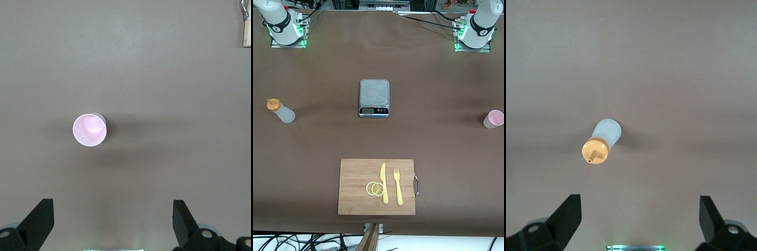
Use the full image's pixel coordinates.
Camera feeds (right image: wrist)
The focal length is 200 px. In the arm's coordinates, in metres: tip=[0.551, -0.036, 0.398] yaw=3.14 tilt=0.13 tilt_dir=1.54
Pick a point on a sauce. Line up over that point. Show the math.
Sauce: pixel (603, 141)
Where the gripper would land: (650, 112)
Offset right in the picture ≈ -0.096 m
Offset up in the picture ≈ -0.033 m
Picture right, in the arm's axes = (cos(yaw), sin(yaw)) = (cos(3.14), sin(3.14)) = (-1.000, 0.002)
Picture up, in the arm's axes = (-sin(yaw), cos(yaw)) = (-0.002, -1.000)
Move = offset right × picture right + offset up × picture up = -0.096 × (-1.000, 0.002) + (-0.033) × (-0.002, -1.000) = (0.096, 0.033) m
Goal = tip + move = (0.551, -0.036) + (0.096, 0.033) = (0.647, -0.003) m
Length of the move = √(0.096² + 0.033²) = 0.102 m
Already lined up (within 0.02 m)? 0.102 ≥ 0.02, so no
